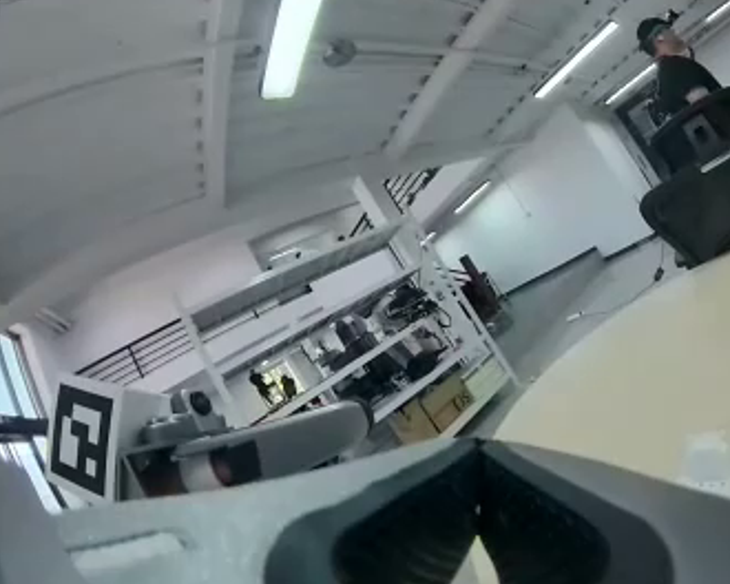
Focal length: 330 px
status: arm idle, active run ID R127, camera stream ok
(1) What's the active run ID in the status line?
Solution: Run ID R127
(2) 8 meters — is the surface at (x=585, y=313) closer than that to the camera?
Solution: yes
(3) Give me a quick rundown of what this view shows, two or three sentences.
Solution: It's a tilted view of a white-walled indoor workspace with strip lights on the ceiling and a metal shelving rack loaded with dark equipment and a cardboard box. A pale tabletop is on the right, with a black chair and a person in dark clothes beyond it. A gripper fills the bottom edge, and a black-and-white square marker sits at lower left.
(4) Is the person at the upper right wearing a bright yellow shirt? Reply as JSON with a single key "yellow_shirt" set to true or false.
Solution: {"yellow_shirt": false}
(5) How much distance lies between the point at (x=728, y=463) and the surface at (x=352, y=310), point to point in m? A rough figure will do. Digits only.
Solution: 2.7
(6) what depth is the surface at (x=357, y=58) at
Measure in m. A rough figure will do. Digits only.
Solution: 2.1
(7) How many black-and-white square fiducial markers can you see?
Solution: There is one, at the lower left.
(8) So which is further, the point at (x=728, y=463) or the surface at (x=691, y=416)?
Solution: surface at (x=691, y=416)
